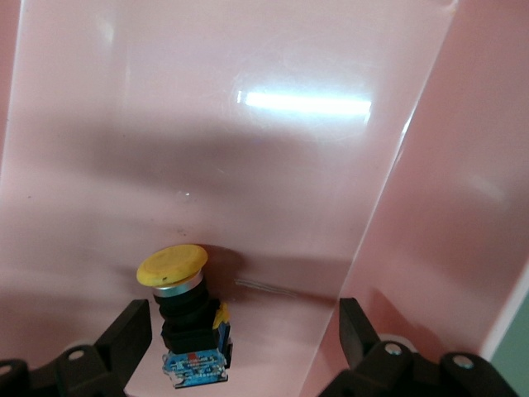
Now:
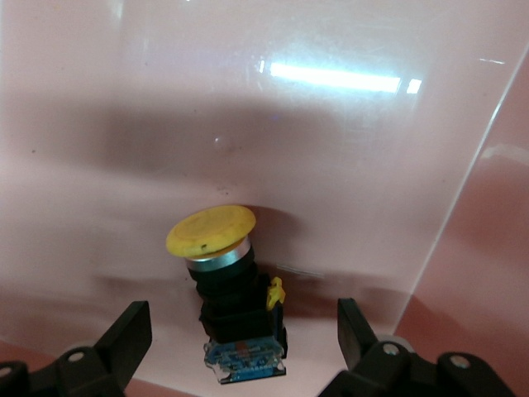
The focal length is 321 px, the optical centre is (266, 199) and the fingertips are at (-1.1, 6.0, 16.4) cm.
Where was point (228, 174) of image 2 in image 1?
[187, 220]
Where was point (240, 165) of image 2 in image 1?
[196, 212]
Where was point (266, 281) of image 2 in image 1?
[216, 305]
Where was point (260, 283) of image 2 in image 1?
[210, 306]
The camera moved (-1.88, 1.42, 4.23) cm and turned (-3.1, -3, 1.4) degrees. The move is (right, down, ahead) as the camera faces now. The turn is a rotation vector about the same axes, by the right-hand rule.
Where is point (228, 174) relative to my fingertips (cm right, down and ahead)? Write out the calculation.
In image 1: (187, 220)
Lens distortion: small
Without the rotation = (187, 220) rotated by (3.1, 3, -1.4) degrees = (205, 204)
Parallax in y = 204 - 174 = 30 px
Pixels from centre = 204 - 199 = 5 px
Depth = (focal length * move down - pixels from centre * move ahead) / parallax = (321 * 1.42 - 5 * 4.23) / 30 = (455.82 - 21.15) / 30 = 434.67 / 30 = 14.5 cm
Right of the camera = (x - centre x) * depth / focal length = (228 - 266) * 14.5 / 321 = -1.7 cm
Down from the camera = (y - centre y) * depth / focal length = (174 - 199) * 14.5 / 321 = -1.1 cm
Offset = (right, down, depth) - fingertips = (-1.7, -1.1, 14.5) - (-1.1, 6.0, 16.4) = (-0.6, -7.1, -1.9) cm
Between the fingers? no
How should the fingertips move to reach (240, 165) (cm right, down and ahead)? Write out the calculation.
In image 1: (196, 212)
Lens distortion: small
Without the rotation = (196, 212) rotated by (3.1, 3, -1.4) degrees = (214, 196)
Parallax in y = 196 - 165 = 31 px
Pixels from centre = 196 - 199 = -3 px
Depth = (focal length * move down - pixels from centre * move ahead) / parallax = (321 * 1.42 - (-3) * 4.23) / 31 = (455.82 - (-12.69)) / 31 = 468.51 / 31 = 15.1 cm
Right of the camera = (x - centre x) * depth / focal length = (240 - 266) * 15.1 / 321 = -1.2 cm
Down from the camera = (y - centre y) * depth / focal length = (165 - 199) * 15.1 / 321 = -1.6 cm
Offset = (right, down, depth) - fingertips = (-1.2, -1.6, 15.1) - (-1.1, 6.0, 16.4) = (-0.1, -7.6, -1.3) cm
Between the fingers? no
